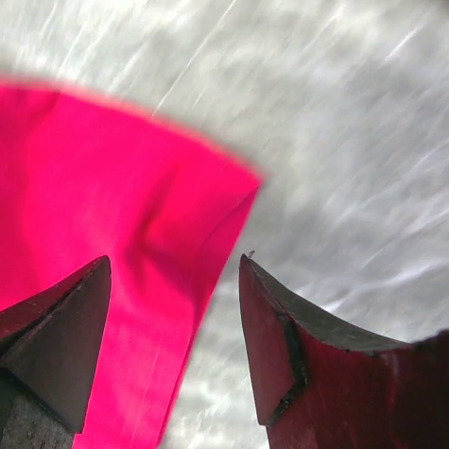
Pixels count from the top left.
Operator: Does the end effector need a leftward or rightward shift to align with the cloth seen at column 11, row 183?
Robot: Left.
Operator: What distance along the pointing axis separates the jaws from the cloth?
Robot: 1.4 in.
